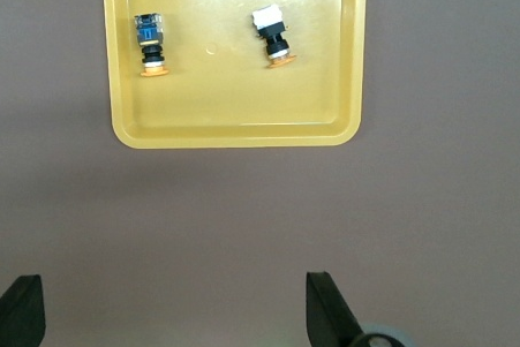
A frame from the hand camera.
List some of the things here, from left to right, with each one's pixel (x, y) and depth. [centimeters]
1. small electronic component: [149, 27]; 56.7 cm
2. small electronic component: [268, 21]; 56.8 cm

